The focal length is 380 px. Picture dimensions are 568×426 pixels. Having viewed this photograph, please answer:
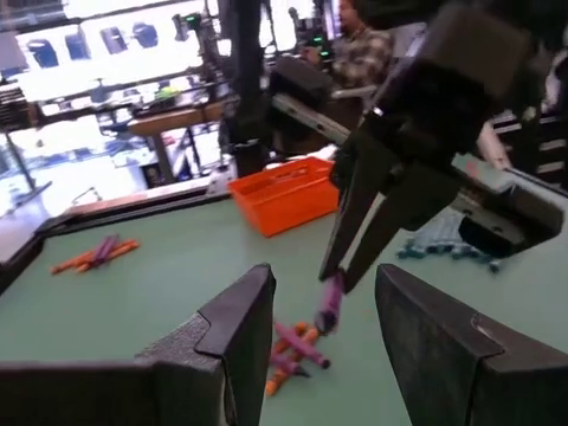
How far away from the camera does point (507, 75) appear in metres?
0.189

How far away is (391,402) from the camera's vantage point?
0.886 feet

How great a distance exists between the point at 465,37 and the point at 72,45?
328.4 centimetres

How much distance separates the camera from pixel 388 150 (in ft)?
0.739

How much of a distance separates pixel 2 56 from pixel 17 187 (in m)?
0.935

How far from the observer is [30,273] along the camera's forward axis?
532mm

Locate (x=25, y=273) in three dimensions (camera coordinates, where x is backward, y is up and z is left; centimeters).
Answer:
(-53.5, -8.5, 36.2)

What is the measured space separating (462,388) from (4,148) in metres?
3.460

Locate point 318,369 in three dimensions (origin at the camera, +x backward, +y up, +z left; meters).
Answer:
(-0.306, -0.126, -0.028)

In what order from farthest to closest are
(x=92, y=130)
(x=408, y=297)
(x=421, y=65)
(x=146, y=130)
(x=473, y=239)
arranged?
(x=92, y=130), (x=146, y=130), (x=473, y=239), (x=421, y=65), (x=408, y=297)

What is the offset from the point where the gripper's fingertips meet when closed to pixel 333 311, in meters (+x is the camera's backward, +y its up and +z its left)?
(-0.106, -0.036, -0.016)

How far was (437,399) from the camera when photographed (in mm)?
70

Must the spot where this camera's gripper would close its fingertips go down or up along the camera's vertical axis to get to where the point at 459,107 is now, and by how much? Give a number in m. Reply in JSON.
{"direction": "up", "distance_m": 0.076}

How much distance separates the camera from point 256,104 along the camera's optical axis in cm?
58.5

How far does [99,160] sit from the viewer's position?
2989 millimetres

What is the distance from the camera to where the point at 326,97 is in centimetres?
25.3

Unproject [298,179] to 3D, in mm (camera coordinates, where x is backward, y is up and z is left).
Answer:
(-591, 52, -23)

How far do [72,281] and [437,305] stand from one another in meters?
0.524

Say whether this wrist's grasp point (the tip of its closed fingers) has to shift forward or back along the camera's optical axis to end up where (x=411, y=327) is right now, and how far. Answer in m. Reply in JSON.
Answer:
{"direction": "back", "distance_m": 0.029}

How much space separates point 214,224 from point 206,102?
1115mm

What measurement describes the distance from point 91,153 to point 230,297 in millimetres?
3264

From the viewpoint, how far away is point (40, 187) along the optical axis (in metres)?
2.890

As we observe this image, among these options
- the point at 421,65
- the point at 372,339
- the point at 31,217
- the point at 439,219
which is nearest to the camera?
the point at 421,65

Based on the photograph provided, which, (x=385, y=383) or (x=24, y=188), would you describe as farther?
(x=24, y=188)

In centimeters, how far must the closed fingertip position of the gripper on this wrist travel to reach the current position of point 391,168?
13.8

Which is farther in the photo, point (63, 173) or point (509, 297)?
point (63, 173)
